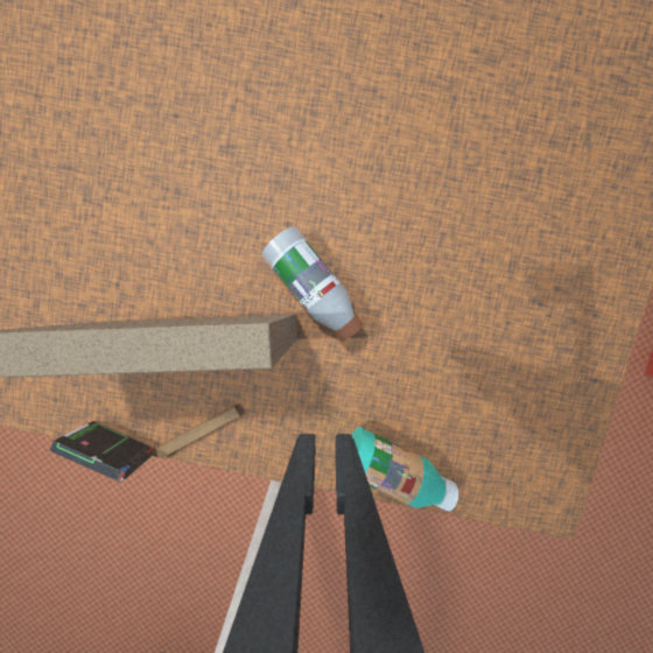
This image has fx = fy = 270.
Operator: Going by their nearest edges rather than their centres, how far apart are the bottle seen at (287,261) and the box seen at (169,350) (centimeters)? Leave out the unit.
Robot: 1.4
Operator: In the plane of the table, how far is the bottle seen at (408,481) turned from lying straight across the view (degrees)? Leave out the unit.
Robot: 26
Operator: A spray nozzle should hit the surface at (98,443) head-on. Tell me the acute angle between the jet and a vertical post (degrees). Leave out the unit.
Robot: 90
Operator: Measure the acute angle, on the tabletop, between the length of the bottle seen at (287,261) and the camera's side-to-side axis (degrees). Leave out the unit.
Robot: 51
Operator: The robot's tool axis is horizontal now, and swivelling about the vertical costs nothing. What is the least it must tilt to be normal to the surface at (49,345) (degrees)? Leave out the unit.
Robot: 90
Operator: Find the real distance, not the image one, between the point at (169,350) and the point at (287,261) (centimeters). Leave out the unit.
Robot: 13.1
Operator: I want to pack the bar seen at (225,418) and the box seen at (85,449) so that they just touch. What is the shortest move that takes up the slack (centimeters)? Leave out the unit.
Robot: 0.8
